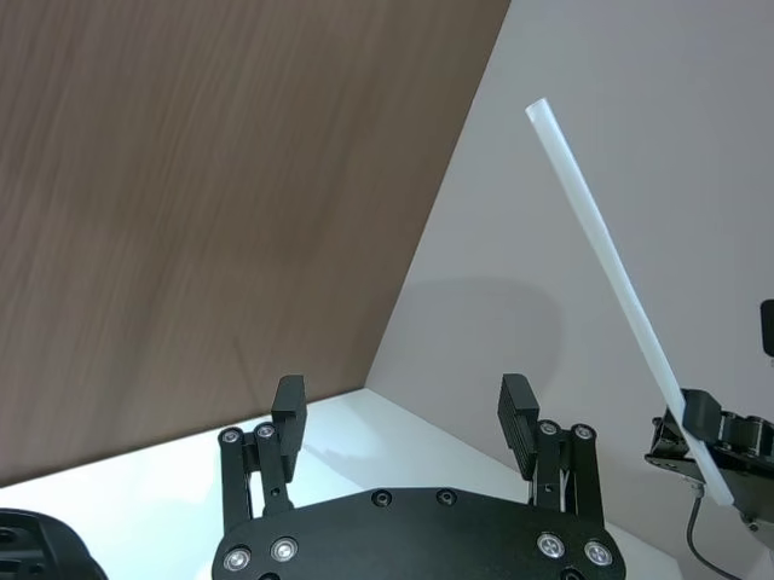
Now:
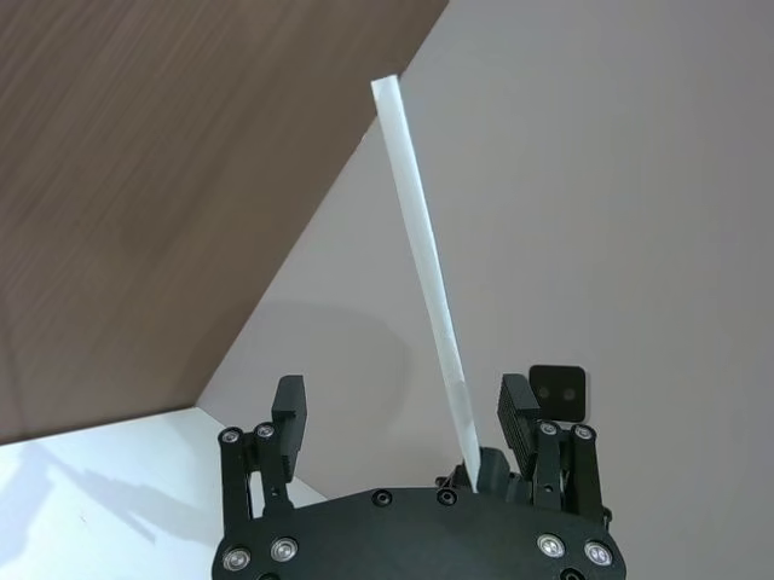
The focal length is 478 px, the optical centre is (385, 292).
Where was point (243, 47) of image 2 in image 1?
[342, 62]
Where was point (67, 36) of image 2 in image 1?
[210, 101]
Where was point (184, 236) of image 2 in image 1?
[326, 238]
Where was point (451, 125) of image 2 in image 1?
[560, 72]
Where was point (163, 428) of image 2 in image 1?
[342, 408]
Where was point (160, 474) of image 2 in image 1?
[343, 445]
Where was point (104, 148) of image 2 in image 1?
[251, 179]
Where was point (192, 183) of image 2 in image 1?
[324, 191]
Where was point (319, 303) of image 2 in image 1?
[459, 278]
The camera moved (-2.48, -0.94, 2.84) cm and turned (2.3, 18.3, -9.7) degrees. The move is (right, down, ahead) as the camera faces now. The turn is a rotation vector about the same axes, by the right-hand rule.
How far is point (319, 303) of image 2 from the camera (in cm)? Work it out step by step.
Match in image 1: (459, 278)
Lens distortion: small
Without the rotation = (459, 278) rotated by (-2.3, -18.3, 9.7) degrees = (305, 297)
Parallax in x = 305 − 319 = -14 px
Pixels from centre = 305 − 385 = -80 px
Depth = (focal length × move right − pixels from centre × move ahead) ÷ parallax = (478 × (-2.48) − (-80) × 2.84) ÷ (-14) = (-1185.44 − (-227.2)) ÷ (-14) = -958.24 ÷ (-14) = 68.4 cm
